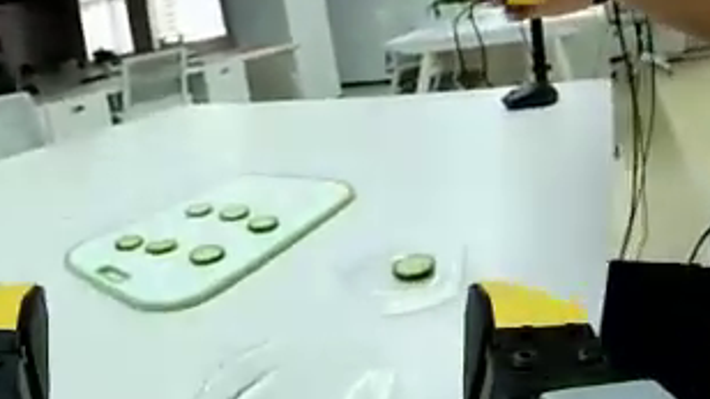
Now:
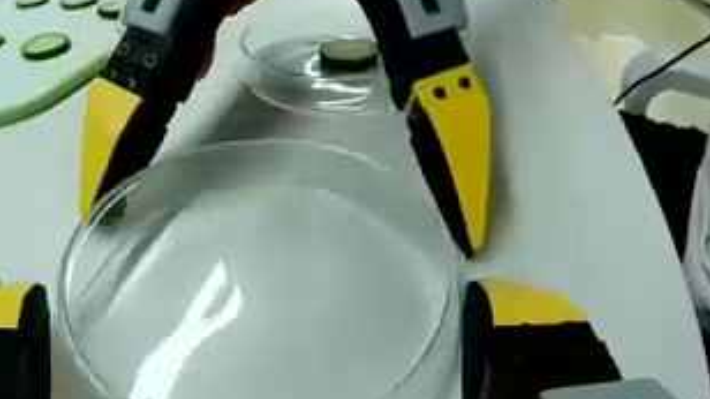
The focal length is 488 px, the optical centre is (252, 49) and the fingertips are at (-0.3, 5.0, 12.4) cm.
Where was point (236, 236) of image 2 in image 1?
[304, 395]
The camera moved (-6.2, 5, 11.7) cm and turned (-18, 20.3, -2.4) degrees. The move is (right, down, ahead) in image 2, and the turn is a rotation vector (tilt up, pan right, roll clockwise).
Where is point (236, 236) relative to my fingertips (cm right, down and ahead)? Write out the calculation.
In image 1: (304, 395)
Lens distortion: too large to triangulate
Depth by eye ~ 14.6 cm
Right of the camera ~ -0.5 cm
Down from the camera ~ 5.9 cm
From the fingertips = (right, down, depth) - fingertips = (-0.5, 5.9, 14.6) - (-0.3, 5.0, 12.4) = (-0.2, 0.9, 2.2) cm
Would the fingertips close on that exact spot? no
